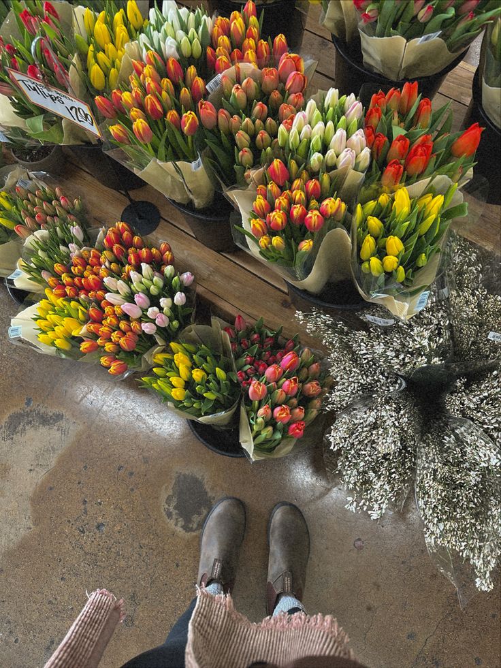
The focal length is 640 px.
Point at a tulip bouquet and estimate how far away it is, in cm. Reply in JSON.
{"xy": [159, 127], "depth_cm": 142.7}
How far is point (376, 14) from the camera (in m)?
1.345
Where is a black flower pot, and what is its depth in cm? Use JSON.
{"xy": [376, 81], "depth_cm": 150.4}
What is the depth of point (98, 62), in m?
1.525
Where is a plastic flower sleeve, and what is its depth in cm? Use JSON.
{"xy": [378, 271], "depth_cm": 128.4}
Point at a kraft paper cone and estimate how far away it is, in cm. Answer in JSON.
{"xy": [427, 271], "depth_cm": 133.3}
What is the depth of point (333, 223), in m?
1.298
